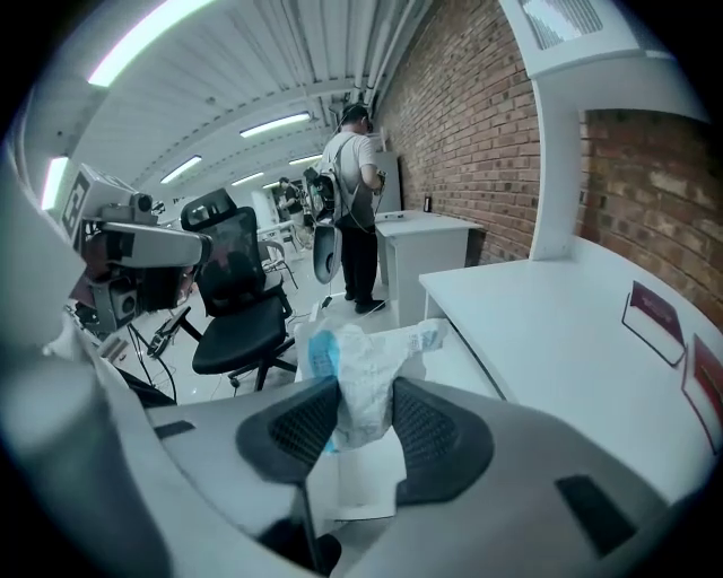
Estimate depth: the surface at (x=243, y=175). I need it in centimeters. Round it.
About 327 cm.
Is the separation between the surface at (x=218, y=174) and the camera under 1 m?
No.
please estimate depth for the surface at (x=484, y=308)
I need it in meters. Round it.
About 0.25 m.
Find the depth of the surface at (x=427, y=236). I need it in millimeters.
About 885 mm.
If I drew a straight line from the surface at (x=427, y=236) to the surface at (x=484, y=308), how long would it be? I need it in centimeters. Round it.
About 73 cm.
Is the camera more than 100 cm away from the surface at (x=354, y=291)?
Yes.
